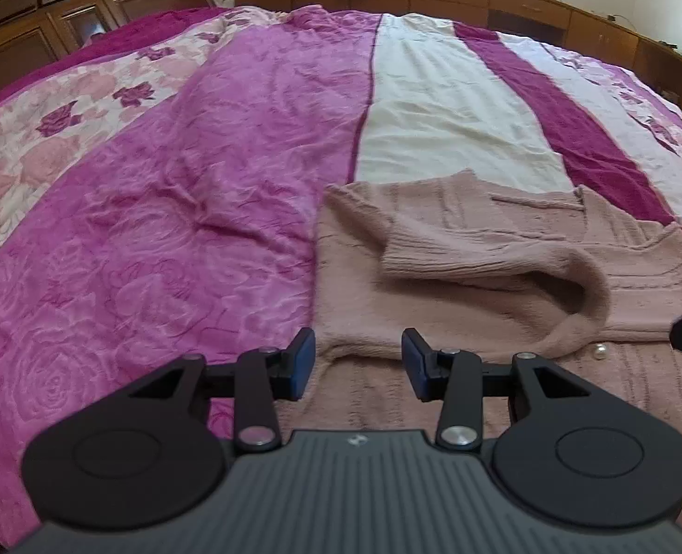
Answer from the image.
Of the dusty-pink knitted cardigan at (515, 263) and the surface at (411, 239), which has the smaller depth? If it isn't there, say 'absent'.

The dusty-pink knitted cardigan at (515, 263)

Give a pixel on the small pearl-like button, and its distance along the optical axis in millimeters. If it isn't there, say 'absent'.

(599, 351), 206 millimetres

